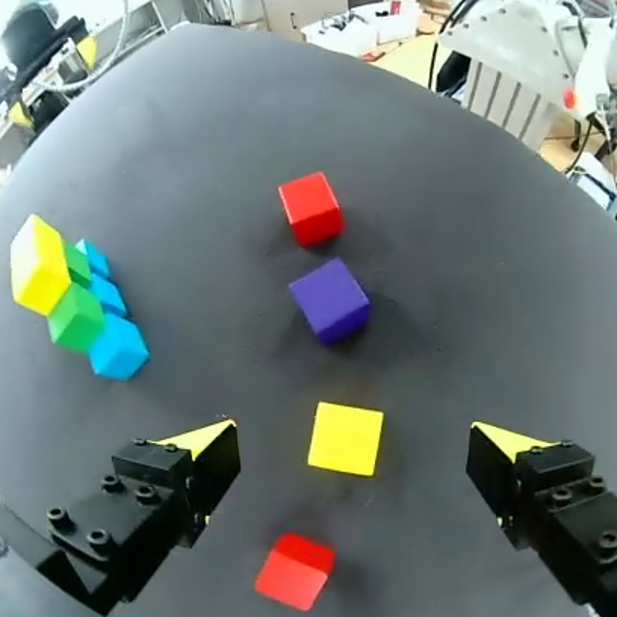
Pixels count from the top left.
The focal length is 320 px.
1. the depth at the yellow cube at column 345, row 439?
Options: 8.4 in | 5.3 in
5.3 in
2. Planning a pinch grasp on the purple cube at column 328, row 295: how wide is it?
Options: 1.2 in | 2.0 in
1.2 in
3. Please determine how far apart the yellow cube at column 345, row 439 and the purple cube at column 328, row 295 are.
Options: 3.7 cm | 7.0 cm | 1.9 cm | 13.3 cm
7.0 cm
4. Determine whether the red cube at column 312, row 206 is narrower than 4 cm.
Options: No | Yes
Yes
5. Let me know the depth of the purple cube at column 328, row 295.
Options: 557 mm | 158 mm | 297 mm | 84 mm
158 mm
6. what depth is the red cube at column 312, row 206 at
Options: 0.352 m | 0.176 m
0.176 m
